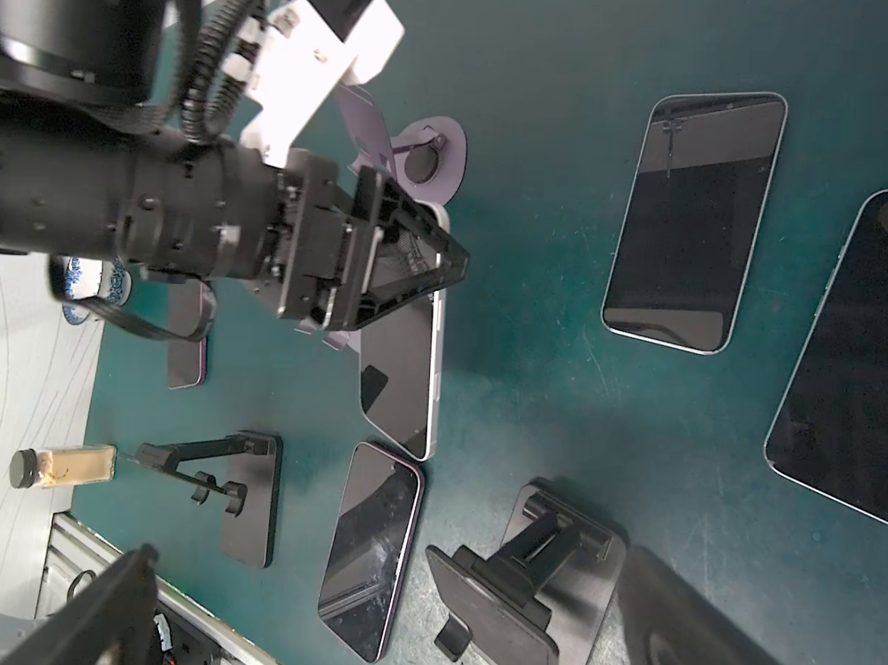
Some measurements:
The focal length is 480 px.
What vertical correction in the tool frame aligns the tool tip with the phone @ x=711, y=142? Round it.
Roughly 4 cm up.
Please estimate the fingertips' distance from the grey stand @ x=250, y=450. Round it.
40 cm from the fingertips.
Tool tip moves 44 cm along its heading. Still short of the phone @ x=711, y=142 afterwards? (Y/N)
N
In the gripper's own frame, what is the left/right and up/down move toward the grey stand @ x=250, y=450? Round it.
Move the gripper 13 cm to the left and 24 cm down.
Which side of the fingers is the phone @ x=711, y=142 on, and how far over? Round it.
20 cm to the right, more or less.
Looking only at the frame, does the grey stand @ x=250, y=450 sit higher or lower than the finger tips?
In the frame, the grey stand @ x=250, y=450 appears higher than the finger tips.
